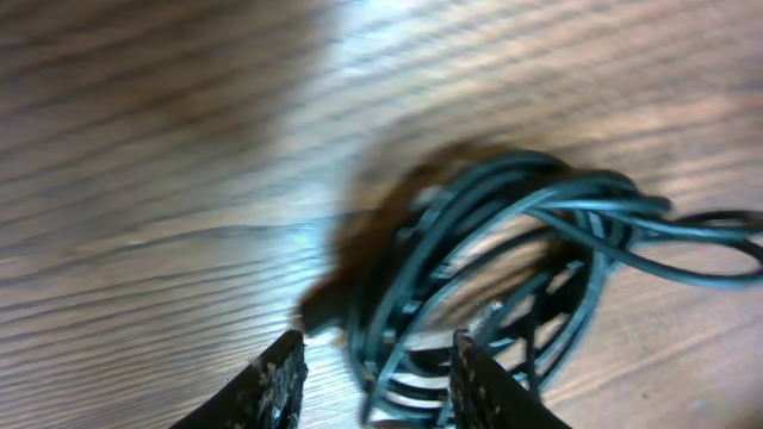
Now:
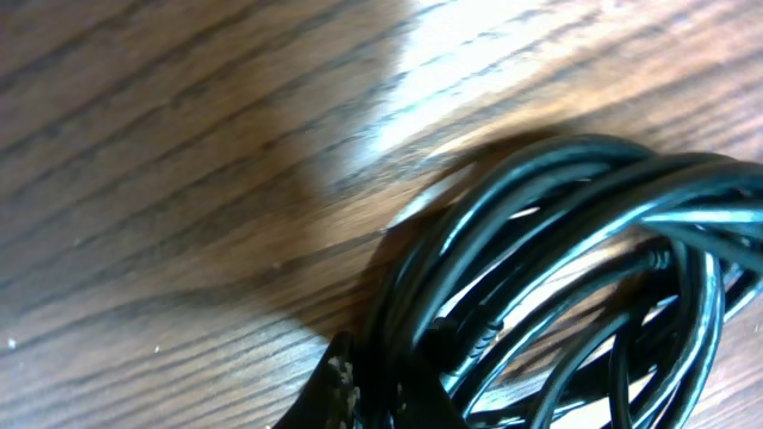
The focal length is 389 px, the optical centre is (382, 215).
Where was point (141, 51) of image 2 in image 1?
[277, 78]
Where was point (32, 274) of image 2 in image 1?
[167, 197]
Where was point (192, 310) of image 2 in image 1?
[253, 240]
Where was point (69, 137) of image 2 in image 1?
[221, 118]
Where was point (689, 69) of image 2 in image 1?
[582, 139]
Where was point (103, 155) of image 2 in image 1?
[236, 131]
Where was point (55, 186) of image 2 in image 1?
[202, 145]
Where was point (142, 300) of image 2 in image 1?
[225, 228]
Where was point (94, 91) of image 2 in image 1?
[245, 95]
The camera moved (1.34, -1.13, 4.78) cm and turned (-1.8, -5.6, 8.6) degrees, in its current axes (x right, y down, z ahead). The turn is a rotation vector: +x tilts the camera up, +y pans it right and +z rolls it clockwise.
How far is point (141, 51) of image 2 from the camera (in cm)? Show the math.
Same point in image 1: (277, 78)
Lens distortion: small
Without the rotation = (277, 78) rotated by (1.8, 5.6, -8.6) degrees = (296, 82)
Shift in x = 296 − 141 = 155 px
Pixels from centre = 296 − 382 = -86 px
Depth = (focal length × move right − pixels from centre × move ahead) ÷ shift = (389 × 1.34 − (-86) × 4.78) ÷ 155 = (521.26 − (-411.08)) ÷ 155 = 932.34 ÷ 155 = 6.0 cm
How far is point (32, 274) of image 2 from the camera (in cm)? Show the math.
Same point in image 1: (167, 197)
Lens distortion: small
Without the rotation = (167, 197) rotated by (1.8, 5.6, -8.6) degrees = (213, 214)
Shift in x = 213 − 32 = 181 px
Pixels from centre = 213 − 382 = -169 px
Depth = (focal length × move right − pixels from centre × move ahead) ÷ shift = (389 × 1.34 − (-169) × 4.78) ÷ 181 = (521.26 − (-807.82)) ÷ 181 = 1329.08 ÷ 181 = 7.3 cm
